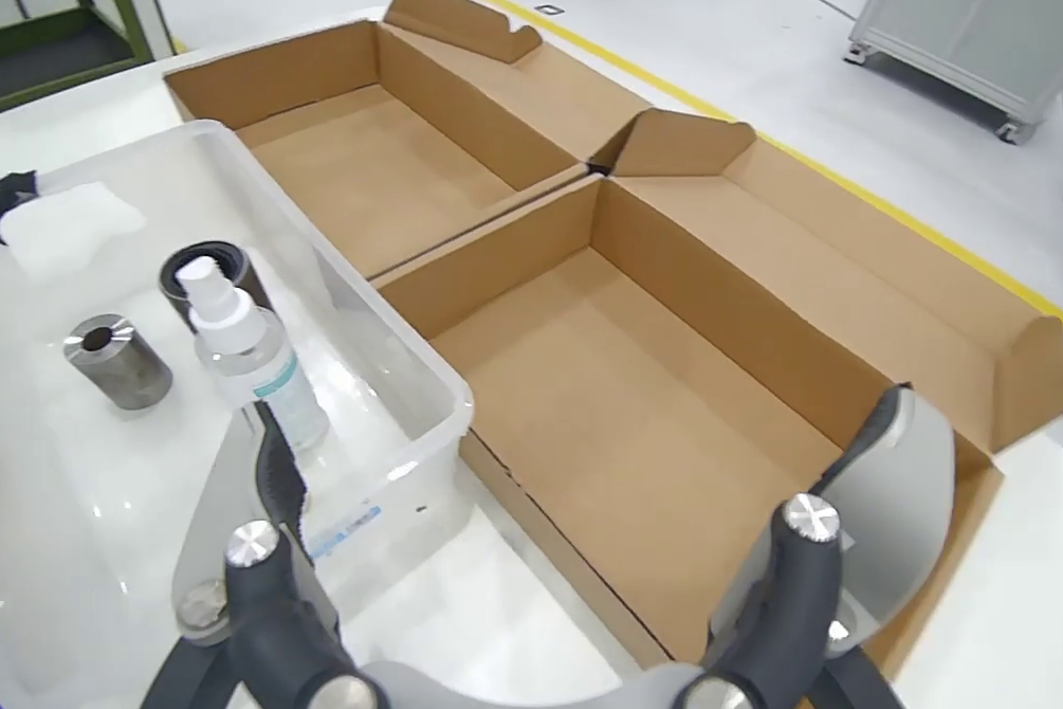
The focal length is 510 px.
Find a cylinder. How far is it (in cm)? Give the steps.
Position in the image: (121, 358)
Endpoints: (80, 322), (159, 402)
Apparent size = sqrt((159 - 80)^2 + (402 - 322)^2) = 112 px
Physical size: about 6.4 cm
Distance from the camera = focal length * physical size / apparent size = 510 * 6.4 / 112 = 29.1 cm
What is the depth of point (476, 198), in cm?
46.6
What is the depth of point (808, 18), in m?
2.99
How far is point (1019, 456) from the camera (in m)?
0.37
